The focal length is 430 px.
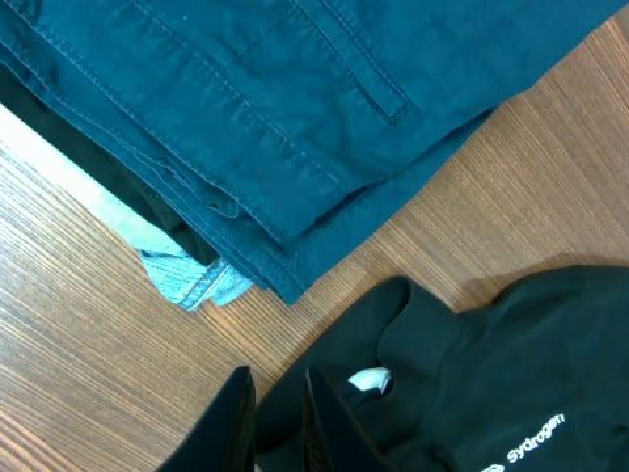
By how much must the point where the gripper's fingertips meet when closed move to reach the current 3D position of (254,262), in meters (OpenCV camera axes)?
(-0.021, -0.021, 0.111)

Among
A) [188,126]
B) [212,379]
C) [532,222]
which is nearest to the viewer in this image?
[188,126]

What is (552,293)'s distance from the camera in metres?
0.357

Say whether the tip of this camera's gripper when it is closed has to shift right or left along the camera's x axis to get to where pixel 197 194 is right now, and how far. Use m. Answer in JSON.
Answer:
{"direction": "left", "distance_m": 0.045}

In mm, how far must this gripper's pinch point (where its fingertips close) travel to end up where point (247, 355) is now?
201

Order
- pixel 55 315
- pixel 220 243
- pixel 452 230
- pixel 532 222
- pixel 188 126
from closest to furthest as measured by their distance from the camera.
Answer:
1. pixel 188 126
2. pixel 220 243
3. pixel 55 315
4. pixel 452 230
5. pixel 532 222

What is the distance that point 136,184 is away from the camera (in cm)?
21.1

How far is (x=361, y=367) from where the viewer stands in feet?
1.010

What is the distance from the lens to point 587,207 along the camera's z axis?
1.205ft

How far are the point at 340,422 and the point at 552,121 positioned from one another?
13.87 inches

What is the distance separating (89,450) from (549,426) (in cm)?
36.6

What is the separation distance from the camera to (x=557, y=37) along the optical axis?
7.82 inches

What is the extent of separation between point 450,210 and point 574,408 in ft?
0.714

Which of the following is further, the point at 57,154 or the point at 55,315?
the point at 55,315

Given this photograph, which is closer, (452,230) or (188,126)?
(188,126)

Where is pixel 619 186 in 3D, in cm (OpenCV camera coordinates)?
(25.5, -4.1, 37.5)

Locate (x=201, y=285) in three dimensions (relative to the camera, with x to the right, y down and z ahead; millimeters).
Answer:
(-64, 28, 235)

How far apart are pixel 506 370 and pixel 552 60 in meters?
0.247

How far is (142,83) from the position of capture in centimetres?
18.1

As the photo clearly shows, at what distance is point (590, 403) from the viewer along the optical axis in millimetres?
387

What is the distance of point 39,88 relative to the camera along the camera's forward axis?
0.187 m

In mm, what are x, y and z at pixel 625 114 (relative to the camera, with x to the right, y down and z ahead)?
(255, -100, 368)

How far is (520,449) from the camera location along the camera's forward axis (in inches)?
14.60

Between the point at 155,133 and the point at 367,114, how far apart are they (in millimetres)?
100

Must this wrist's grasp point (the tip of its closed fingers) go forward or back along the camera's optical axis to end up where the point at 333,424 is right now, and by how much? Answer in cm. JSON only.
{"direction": "back", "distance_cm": 2.7}

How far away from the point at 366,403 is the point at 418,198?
154mm
